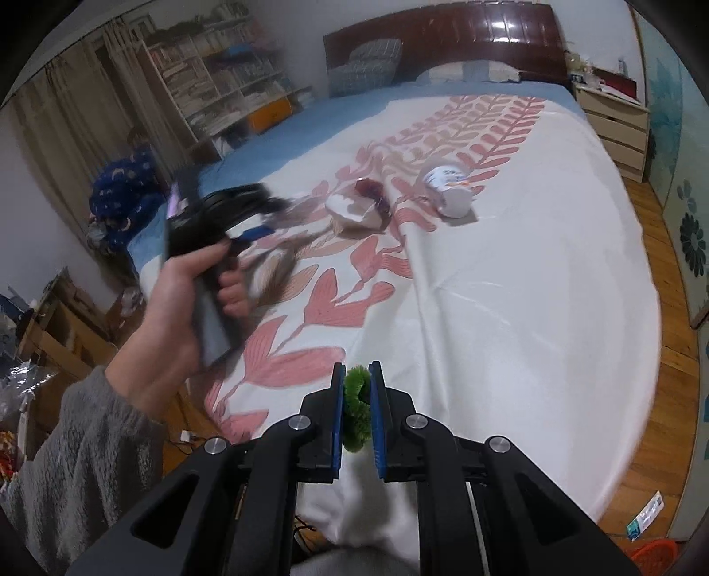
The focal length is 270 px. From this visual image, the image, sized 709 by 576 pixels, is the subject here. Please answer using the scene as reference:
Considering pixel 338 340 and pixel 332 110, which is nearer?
pixel 338 340

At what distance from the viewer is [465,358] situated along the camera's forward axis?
168 millimetres

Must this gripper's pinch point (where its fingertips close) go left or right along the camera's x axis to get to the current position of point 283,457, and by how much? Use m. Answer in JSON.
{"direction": "left", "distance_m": 0.021}

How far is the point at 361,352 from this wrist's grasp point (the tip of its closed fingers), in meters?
0.06

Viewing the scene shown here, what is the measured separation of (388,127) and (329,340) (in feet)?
2.51

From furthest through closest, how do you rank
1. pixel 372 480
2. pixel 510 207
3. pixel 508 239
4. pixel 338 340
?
pixel 510 207, pixel 508 239, pixel 338 340, pixel 372 480

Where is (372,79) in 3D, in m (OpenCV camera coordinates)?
(0.107, -1.457, 1.321)

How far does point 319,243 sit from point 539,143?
50.1cm

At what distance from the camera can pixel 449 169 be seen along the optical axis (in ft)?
0.96

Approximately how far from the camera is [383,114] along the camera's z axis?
832mm

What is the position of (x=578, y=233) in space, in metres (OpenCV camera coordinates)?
(0.240, -0.076, 0.213)

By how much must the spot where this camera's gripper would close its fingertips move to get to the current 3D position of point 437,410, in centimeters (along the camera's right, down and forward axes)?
(4.8, 2.7, 1.9)

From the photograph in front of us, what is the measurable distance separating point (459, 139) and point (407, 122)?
28.0 centimetres

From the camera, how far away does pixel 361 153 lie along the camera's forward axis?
56.9 centimetres

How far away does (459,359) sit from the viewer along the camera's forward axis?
16.8cm

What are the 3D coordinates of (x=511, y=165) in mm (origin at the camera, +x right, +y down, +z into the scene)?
(268, -237, 367)

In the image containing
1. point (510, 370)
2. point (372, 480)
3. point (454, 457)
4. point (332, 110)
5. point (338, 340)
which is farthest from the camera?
point (332, 110)

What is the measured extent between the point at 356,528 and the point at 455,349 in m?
0.13

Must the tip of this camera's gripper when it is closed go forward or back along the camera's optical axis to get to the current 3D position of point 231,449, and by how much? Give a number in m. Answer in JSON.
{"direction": "back", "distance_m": 0.062}

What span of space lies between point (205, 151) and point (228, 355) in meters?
2.13

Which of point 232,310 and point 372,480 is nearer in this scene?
point 372,480

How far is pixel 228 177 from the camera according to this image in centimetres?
92.8

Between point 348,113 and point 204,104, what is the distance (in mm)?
1496

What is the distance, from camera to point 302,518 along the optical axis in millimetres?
146

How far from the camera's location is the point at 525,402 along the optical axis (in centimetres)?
13.9

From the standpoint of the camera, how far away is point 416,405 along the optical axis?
0.510 feet
